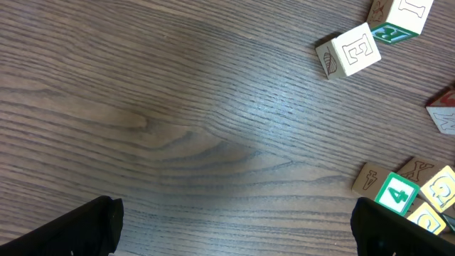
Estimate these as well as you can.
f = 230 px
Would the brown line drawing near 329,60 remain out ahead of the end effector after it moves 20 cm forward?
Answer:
No.
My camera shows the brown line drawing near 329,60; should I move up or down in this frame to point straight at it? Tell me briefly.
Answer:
Up, in the image.
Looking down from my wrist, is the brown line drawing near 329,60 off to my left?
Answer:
No.
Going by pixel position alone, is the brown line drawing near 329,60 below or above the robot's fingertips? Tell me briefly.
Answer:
In the image, the brown line drawing near 329,60 is above the robot's fingertips.
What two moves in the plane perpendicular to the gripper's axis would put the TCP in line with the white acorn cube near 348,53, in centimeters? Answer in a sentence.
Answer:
It's 9.1 cm right and 4.7 cm up in the gripper's frame.
